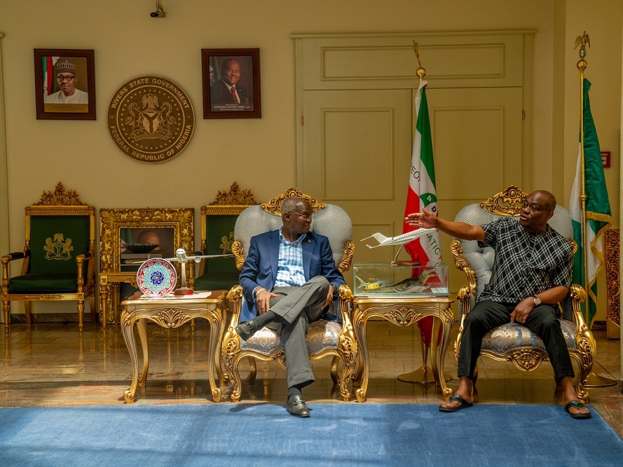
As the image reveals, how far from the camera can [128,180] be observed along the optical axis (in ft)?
23.9

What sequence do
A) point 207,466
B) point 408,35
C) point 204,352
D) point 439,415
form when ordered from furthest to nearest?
point 408,35 → point 204,352 → point 439,415 → point 207,466

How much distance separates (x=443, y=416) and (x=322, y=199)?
3595 millimetres

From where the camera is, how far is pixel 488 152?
709 cm

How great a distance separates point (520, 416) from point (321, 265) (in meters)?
1.44

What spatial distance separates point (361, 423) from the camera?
378 cm

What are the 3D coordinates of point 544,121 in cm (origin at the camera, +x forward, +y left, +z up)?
(705, -220, 106)

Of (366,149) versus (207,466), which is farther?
(366,149)

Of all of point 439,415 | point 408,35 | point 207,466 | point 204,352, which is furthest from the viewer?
point 408,35

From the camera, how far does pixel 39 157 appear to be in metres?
7.27

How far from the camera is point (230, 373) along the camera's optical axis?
13.7 feet

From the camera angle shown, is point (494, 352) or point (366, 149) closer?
point (494, 352)

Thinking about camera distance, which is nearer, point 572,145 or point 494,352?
point 494,352

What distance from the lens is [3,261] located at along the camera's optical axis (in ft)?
21.9

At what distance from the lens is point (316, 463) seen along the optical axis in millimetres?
3231

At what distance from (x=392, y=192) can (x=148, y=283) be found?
3382mm

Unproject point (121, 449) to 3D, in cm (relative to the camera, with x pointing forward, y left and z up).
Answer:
(344, 87, -99)

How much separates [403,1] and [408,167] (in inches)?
61.6

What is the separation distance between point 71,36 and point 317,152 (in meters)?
2.59

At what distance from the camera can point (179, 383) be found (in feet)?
15.5

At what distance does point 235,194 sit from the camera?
716 centimetres

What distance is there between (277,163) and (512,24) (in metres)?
2.58

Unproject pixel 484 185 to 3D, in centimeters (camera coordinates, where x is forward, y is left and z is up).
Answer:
(711, -165, 46)
